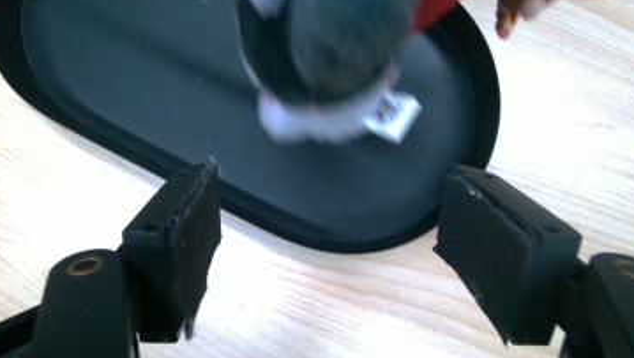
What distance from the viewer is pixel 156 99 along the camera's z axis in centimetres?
22.8

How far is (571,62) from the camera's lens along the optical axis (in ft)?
0.740

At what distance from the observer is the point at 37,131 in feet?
0.762

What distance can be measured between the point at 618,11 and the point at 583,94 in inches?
2.01

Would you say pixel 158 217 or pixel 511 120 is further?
pixel 511 120

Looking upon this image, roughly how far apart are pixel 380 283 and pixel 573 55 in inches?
6.75

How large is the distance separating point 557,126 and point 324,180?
13.7 cm

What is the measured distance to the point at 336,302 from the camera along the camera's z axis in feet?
0.744

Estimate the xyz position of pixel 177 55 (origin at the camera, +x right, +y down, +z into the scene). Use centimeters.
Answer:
(-8.5, -7.5, 22.8)

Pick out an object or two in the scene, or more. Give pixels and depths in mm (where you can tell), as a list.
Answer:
- toy (339,36)
- white label (392,115): 224 mm

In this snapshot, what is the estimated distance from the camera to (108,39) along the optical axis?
0.750 feet

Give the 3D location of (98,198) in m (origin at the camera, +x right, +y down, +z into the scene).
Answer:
(-0.136, 0.012, 0.231)

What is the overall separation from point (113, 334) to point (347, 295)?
0.615 feet

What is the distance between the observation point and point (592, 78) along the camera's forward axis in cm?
22.5

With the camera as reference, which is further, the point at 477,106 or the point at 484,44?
the point at 477,106

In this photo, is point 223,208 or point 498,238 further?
point 223,208

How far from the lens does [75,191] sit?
0.231m

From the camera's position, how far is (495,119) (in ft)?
0.659
